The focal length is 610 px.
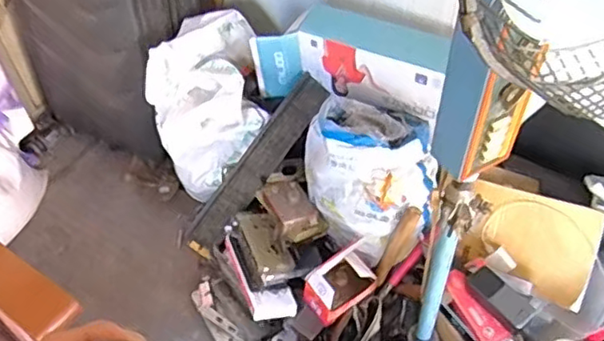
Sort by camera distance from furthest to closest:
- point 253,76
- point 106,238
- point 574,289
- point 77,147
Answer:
point 77,147, point 106,238, point 253,76, point 574,289

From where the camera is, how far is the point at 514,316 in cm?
108.8

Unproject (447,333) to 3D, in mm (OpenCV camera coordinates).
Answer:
(298, 333, 1244)

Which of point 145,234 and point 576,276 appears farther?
point 145,234

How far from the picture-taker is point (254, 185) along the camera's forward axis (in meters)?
1.394

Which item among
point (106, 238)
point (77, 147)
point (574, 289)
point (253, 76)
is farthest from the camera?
point (77, 147)

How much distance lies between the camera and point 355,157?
3.558 feet

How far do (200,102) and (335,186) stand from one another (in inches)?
13.83

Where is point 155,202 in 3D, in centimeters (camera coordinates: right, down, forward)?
(-36.6, 8.1, 152.0)

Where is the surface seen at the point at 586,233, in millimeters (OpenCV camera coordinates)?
(547, 121, 1171)

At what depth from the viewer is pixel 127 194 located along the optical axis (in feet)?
5.043

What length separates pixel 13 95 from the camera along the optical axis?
4.893ft

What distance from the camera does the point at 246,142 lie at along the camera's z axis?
4.603 ft

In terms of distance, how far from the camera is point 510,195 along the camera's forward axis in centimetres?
122.7

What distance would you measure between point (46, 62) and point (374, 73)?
83.6 centimetres

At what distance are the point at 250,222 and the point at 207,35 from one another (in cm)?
42.3

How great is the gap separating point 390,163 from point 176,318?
25.68 inches

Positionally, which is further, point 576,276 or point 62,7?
point 62,7

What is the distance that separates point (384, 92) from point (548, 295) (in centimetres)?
52.5

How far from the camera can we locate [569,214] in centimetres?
118.3

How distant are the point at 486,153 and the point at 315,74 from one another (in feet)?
2.084

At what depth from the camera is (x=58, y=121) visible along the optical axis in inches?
65.38
